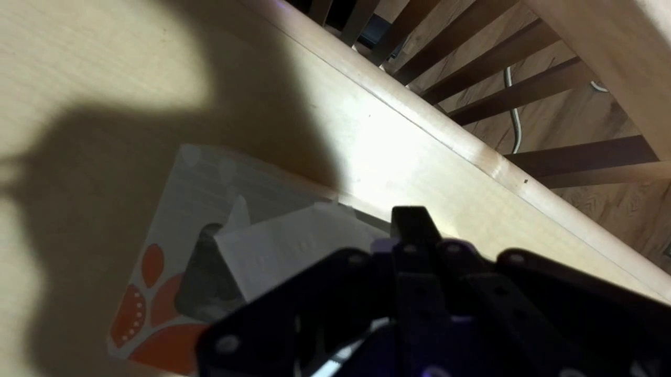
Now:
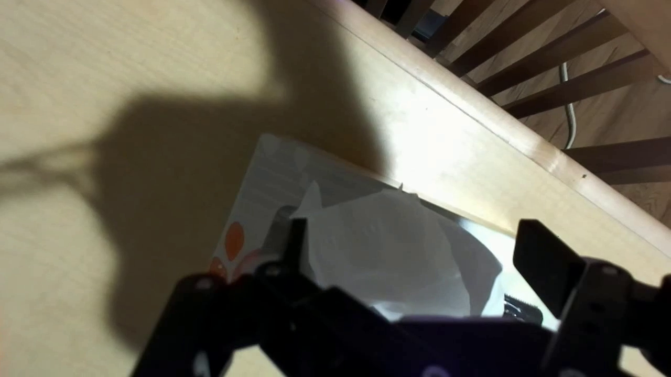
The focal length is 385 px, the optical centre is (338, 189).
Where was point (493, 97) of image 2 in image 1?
[439, 104]
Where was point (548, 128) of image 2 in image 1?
[496, 133]
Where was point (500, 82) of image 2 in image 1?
[445, 89]
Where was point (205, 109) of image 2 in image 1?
[130, 117]
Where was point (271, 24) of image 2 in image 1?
[201, 26]
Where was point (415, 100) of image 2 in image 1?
[357, 106]
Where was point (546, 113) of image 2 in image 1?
[491, 119]
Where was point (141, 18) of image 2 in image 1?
[52, 16]
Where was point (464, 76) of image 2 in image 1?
[410, 84]
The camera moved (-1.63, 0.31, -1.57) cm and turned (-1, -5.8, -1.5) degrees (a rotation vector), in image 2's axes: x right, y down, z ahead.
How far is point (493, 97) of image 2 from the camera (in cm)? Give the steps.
Match in image 1: (439, 104)
Lens distortion: small
Corrected for the turn = (439, 104) rotated by (1, 5.8, 1.5) degrees = (485, 97)
Shift in x = 485 - 493 = -8 px, too small to triangulate
Depth by eye ≈ 53.1 cm
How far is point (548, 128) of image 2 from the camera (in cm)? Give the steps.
Match in image 1: (496, 133)
Lens distortion: small
Corrected for the turn = (496, 133) rotated by (1, 5.8, 1.5) degrees = (546, 128)
Shift in x = 546 - 548 = -2 px, too small to triangulate
Depth by eye ≈ 116.1 cm
